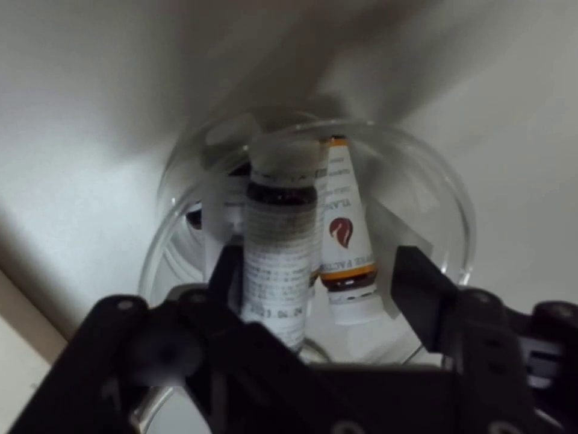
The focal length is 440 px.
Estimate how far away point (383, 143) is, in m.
0.21
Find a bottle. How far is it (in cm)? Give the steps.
Pixel: (282, 196)
Edge pixels: (244, 241), (310, 246)
Size in the image = √((310 - 244)² + (246 - 241)²) = 66 px
Actual size ≈ 2.2 cm
Distance from the camera = focal length × actual size / size in the image = 440 × 2.2 / 66 = 14.7 cm
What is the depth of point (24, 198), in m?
0.18
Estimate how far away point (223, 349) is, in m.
0.10
